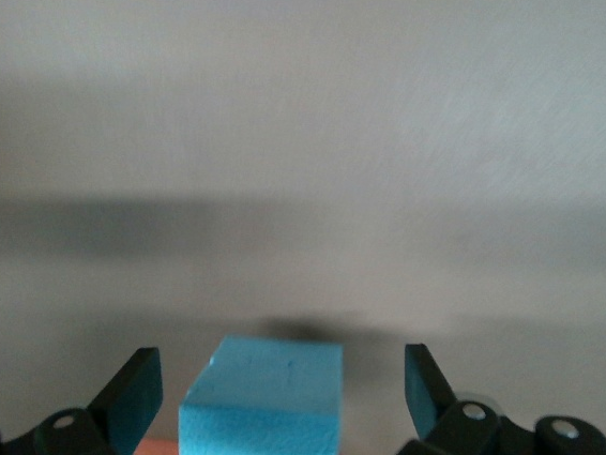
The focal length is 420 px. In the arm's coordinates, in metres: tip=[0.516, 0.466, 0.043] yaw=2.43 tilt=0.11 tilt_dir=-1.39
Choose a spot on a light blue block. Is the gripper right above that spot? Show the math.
Light blue block: at (263, 396)
Where the gripper would land: (297, 314)
Error right in the image ≈ -0.006 m
Error up in the image ≈ -0.012 m
Image right, in the arm's axes = (cos(yaw), sin(yaw)) = (cos(2.43), sin(2.43)) = (-0.757, 0.653)
Image up, in the arm's axes = (-sin(yaw), cos(yaw)) = (-0.653, -0.757)
Move = error right × image right + error up × image up = -0.006 × (-0.757, 0.653) + (-0.012) × (-0.653, -0.757) = (0.012, 0.005) m
Target = tip + move = (0.516, 0.466) + (0.012, 0.005) = (0.528, 0.471) m
Distance to move = √(0.012² + 0.005²) = 0.013 m
Lined up (within 0.02 m)? 0.013 < 0.02, so yes
